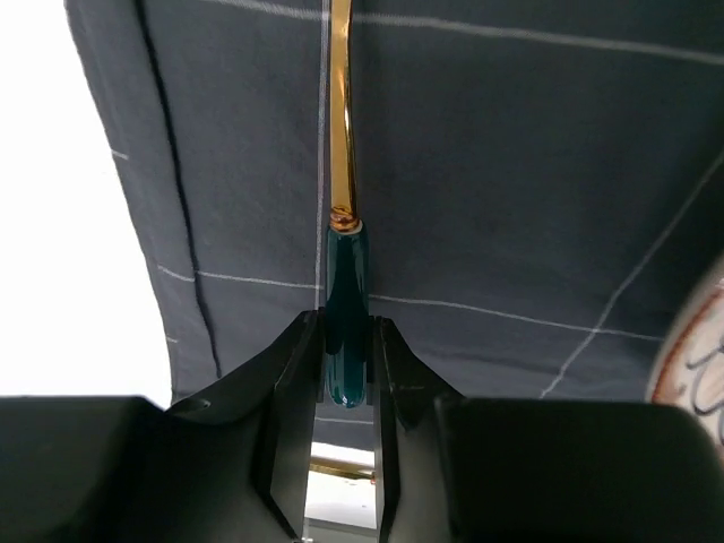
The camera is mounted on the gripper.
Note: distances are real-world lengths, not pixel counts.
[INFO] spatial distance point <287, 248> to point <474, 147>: 66 mm
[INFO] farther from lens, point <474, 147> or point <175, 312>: point <175, 312>
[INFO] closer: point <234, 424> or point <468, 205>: point <234, 424>
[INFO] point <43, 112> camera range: 126 mm
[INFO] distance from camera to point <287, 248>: 145 mm
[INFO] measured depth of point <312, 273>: 152 mm
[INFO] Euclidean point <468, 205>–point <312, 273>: 57 mm
